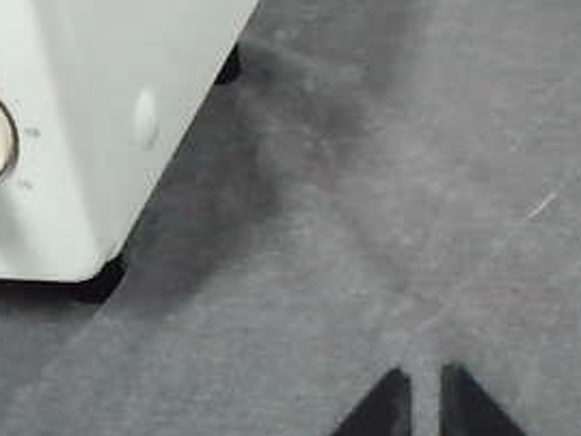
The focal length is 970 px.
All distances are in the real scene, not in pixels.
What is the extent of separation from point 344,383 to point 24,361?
0.314ft

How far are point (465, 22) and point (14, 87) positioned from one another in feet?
0.88

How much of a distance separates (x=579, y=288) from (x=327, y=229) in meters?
0.09

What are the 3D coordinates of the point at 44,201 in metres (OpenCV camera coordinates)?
(-0.065, -0.005, 0.273)

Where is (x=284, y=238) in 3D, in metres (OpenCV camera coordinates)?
(-0.002, 0.007, 0.340)

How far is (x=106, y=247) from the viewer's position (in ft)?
0.94

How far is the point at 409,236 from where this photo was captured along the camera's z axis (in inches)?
13.19

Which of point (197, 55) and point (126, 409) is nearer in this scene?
point (126, 409)

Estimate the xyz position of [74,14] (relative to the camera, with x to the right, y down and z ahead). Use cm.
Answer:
(-5.4, -5.2, 25.3)

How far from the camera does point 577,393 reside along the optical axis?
0.890 ft

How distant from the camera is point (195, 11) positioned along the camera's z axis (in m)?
0.34

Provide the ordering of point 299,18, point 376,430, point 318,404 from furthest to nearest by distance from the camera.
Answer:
point 299,18 > point 318,404 > point 376,430

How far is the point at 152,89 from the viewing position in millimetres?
309

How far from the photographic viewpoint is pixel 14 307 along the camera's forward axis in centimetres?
32.5

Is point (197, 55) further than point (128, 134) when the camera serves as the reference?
Yes

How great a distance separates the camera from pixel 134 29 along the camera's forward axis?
0.29m

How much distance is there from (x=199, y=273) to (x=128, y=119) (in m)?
0.06

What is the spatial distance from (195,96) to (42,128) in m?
0.10

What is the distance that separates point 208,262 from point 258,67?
136 mm

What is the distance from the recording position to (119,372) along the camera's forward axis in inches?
11.70

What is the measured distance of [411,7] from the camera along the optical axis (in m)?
0.48

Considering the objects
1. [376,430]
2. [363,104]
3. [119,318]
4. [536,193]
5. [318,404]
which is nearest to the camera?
[376,430]

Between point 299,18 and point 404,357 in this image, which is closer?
point 404,357
